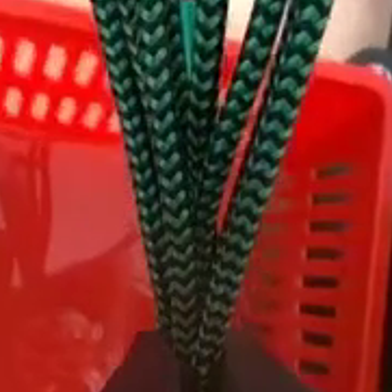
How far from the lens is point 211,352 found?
94 millimetres

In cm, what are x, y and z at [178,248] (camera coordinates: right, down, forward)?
(-0.3, 0.7, 9.5)

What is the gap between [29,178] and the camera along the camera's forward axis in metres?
0.191

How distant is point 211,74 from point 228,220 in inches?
0.74

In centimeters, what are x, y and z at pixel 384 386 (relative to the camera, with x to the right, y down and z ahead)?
(5.1, 5.2, 19.5)

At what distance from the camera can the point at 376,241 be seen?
164mm

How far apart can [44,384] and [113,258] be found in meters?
0.040

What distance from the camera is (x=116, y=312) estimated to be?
7.68 inches

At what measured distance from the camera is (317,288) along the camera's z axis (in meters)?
0.181

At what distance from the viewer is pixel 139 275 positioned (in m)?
0.199

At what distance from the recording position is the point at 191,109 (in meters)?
0.092

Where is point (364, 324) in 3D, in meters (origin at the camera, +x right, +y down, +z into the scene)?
(0.038, 0.029, 0.162)

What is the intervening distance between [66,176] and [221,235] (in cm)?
10.7

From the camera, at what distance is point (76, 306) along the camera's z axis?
19.2 centimetres

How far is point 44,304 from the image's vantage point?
18.9cm
